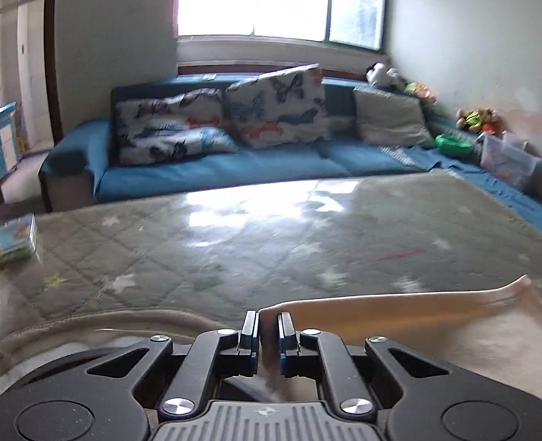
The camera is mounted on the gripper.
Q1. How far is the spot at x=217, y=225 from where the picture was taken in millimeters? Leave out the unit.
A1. 323

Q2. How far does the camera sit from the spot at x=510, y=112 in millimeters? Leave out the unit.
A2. 1563

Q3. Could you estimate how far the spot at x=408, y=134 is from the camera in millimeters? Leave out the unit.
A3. 1910

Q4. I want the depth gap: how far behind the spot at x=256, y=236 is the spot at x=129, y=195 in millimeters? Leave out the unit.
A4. 768

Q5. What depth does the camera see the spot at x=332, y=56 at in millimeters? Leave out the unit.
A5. 2490

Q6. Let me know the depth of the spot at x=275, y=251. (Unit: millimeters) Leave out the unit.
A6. 289

